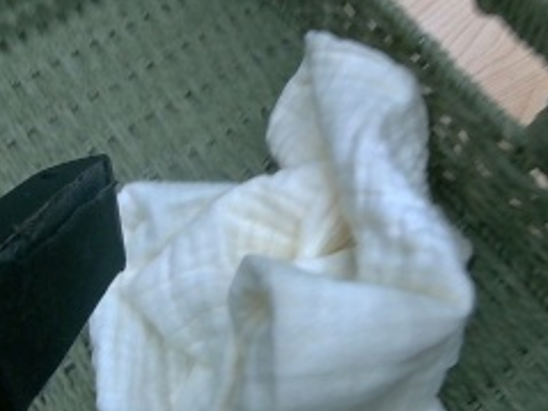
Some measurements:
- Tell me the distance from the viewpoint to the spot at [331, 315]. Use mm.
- Measured from the camera, the spot at [331, 315] is 137 millimetres away.
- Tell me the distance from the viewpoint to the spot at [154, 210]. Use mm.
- Measured from the camera, the spot at [154, 210] is 194 millimetres away.
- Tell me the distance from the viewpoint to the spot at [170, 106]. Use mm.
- Measured from the camera, the spot at [170, 106] is 229 millimetres away.
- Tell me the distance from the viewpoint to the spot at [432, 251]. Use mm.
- Measured from the camera, the spot at [432, 251] is 143 millimetres away.
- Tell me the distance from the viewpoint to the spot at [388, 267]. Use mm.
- Measured from the camera, the spot at [388, 267] is 150 millimetres away.
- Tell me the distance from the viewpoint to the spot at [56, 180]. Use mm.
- Measured from the camera, the spot at [56, 180] is 82 millimetres away.
